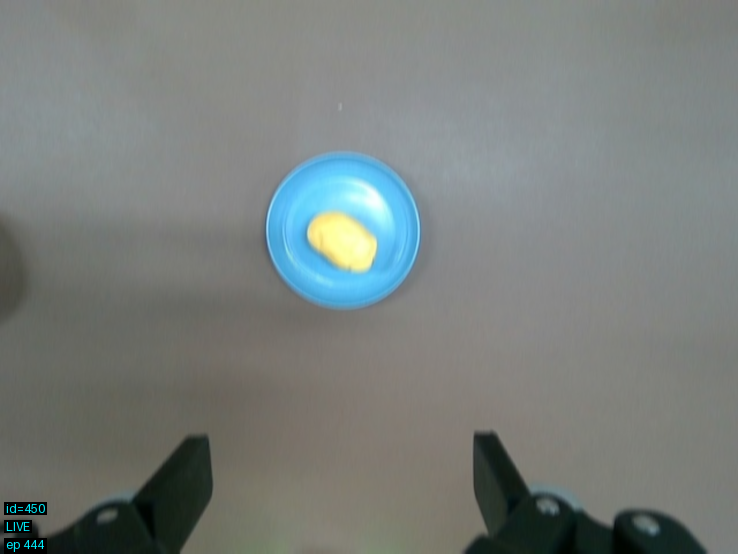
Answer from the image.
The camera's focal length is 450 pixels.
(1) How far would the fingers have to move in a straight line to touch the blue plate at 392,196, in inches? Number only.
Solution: 17.1
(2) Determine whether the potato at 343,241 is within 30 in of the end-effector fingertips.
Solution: Yes.
